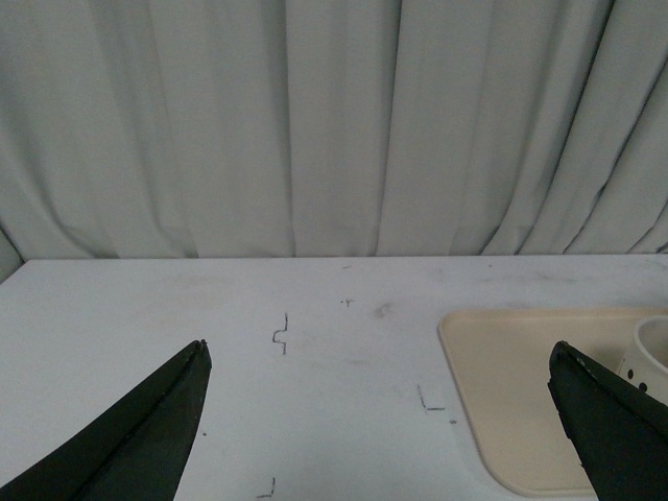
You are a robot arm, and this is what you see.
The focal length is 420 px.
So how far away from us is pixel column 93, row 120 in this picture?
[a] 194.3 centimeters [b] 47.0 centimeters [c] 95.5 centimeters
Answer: [b] 47.0 centimeters
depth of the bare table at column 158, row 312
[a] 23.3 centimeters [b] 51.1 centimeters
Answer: [b] 51.1 centimeters
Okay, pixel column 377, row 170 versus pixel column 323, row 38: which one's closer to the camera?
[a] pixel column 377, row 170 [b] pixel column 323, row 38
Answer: [b] pixel column 323, row 38
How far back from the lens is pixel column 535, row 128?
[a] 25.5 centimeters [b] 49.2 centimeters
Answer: [b] 49.2 centimeters
